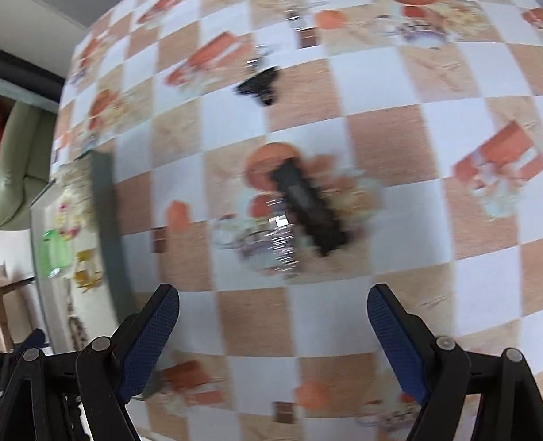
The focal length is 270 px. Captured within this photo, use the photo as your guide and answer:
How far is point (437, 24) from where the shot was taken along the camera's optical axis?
0.579ft

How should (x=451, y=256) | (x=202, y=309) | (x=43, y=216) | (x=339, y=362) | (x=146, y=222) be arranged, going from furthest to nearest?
1. (x=43, y=216)
2. (x=146, y=222)
3. (x=202, y=309)
4. (x=339, y=362)
5. (x=451, y=256)

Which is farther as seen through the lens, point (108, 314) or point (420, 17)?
point (108, 314)

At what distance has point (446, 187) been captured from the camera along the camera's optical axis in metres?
0.176

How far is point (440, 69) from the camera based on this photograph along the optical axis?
178 millimetres

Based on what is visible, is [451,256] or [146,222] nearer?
[451,256]

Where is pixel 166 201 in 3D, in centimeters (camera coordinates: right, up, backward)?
(-10.4, 1.9, -25.7)

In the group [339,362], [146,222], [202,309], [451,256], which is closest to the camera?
[451,256]

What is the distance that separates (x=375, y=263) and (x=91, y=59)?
53.0 centimetres

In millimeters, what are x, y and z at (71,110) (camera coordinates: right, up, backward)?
(-346, 187, -347)

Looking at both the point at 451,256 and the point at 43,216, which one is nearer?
the point at 451,256

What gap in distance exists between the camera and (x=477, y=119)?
167 mm

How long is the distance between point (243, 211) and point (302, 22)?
0.656 ft

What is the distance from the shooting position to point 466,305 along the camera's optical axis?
164 mm

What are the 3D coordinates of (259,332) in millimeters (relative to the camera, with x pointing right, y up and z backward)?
(-10, -95, -217)

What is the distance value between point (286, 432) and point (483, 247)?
0.233m

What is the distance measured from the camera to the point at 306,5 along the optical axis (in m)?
0.221

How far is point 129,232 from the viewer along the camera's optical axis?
0.893ft

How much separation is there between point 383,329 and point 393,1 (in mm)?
295

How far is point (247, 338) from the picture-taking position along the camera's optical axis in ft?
0.722

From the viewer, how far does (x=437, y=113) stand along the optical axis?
180mm

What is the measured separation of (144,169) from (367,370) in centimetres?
29.1

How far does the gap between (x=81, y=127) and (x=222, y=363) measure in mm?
385
